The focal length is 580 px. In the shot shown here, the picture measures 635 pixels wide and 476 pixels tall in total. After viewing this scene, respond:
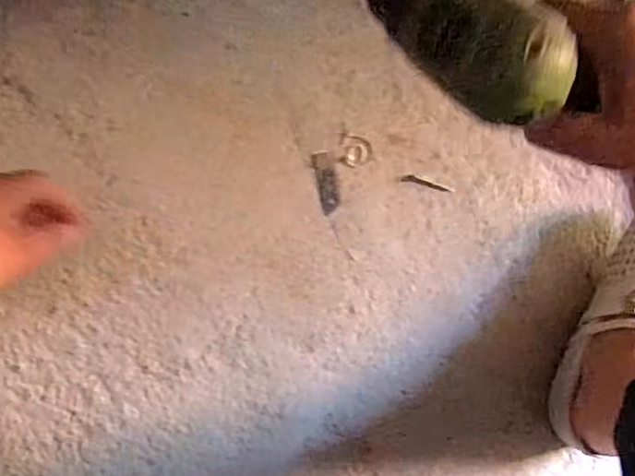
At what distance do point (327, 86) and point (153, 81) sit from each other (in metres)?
0.151

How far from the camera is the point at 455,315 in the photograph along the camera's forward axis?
1.786ft

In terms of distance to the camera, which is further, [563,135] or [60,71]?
[60,71]

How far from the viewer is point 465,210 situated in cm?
54.0

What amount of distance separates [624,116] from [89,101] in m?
0.408

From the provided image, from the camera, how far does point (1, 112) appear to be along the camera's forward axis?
490 millimetres

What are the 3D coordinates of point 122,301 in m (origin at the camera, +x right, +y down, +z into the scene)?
(-0.170, 0.055, 0.507)

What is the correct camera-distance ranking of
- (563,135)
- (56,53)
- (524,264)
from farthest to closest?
(524,264) > (56,53) > (563,135)

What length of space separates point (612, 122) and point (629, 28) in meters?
0.042

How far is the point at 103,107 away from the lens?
49.7 centimetres

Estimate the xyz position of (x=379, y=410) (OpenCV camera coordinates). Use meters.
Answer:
(0.058, 0.161, 0.539)

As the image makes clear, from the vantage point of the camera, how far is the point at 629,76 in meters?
0.269

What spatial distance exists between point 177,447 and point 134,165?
0.825ft

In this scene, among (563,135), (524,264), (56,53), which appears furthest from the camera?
(524,264)

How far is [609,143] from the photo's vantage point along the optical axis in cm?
28.0

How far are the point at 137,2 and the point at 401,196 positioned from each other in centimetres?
28.4

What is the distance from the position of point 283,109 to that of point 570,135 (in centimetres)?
28.4

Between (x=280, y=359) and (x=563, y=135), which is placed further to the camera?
(x=280, y=359)

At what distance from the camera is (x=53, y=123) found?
1.618 feet

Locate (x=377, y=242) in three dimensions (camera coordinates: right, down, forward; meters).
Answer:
(0.055, 0.004, 0.528)

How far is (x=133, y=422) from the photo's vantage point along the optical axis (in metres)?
0.512

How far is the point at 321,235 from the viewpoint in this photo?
52.4 centimetres

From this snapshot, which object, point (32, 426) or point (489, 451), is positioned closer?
point (32, 426)
